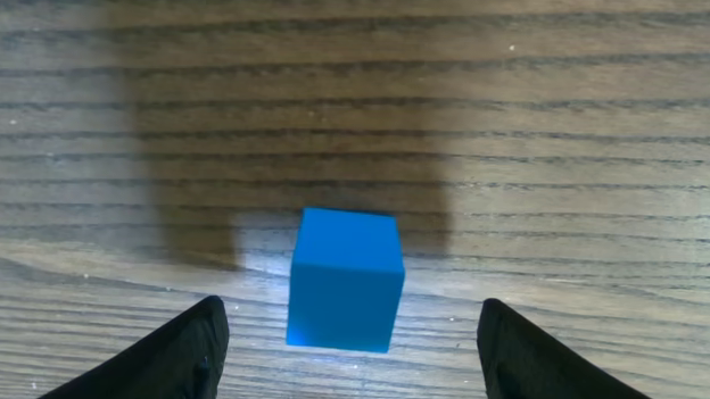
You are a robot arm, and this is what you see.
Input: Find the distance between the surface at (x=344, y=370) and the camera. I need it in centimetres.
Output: Approx. 13.5 cm.
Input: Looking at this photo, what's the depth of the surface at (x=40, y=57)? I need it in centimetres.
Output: Approx. 9.2 cm.
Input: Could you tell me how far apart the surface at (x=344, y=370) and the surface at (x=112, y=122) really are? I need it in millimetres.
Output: Approx. 109 mm.
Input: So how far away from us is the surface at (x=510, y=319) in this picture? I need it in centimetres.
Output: Approx. 8.3 cm.
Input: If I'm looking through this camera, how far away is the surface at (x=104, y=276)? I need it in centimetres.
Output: Approx. 11.6 cm.
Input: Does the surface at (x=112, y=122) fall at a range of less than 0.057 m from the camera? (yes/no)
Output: No.
